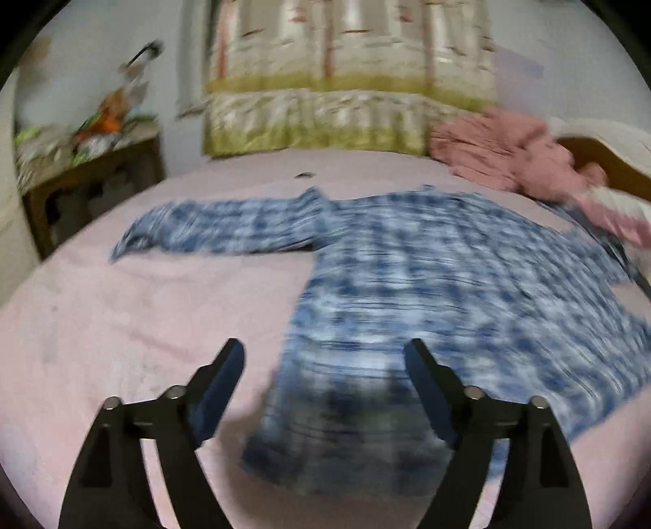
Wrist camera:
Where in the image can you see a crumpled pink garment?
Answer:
[509, 151]
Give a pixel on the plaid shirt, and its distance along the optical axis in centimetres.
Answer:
[427, 285], 27.2 cm
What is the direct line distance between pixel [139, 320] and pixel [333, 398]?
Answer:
Around 22.2 cm, point to point.
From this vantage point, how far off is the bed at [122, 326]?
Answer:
20.6 cm from the camera.
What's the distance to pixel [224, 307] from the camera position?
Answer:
Pixel [224, 307] sits about 24.4 cm away.
